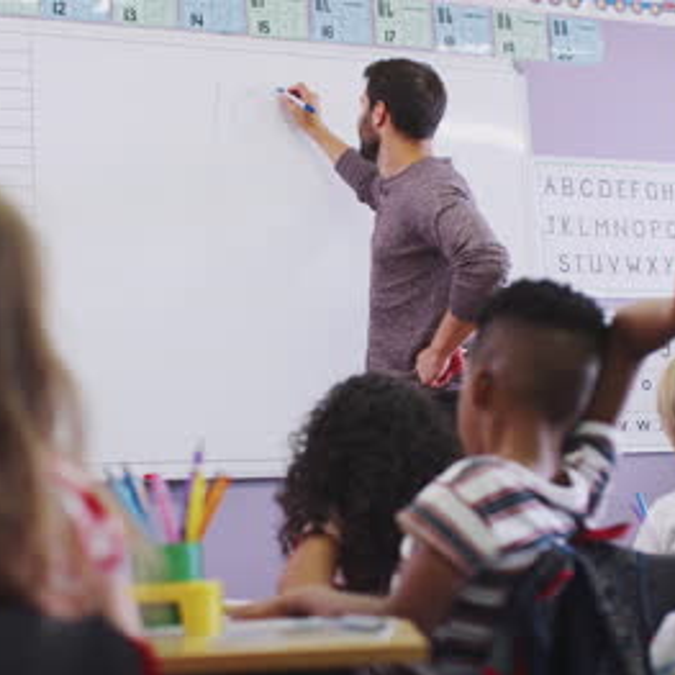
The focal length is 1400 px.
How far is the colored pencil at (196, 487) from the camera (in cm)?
143.8
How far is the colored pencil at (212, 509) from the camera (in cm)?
152.2
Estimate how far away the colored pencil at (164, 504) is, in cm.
142.5
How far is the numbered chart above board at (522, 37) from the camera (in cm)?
417.6
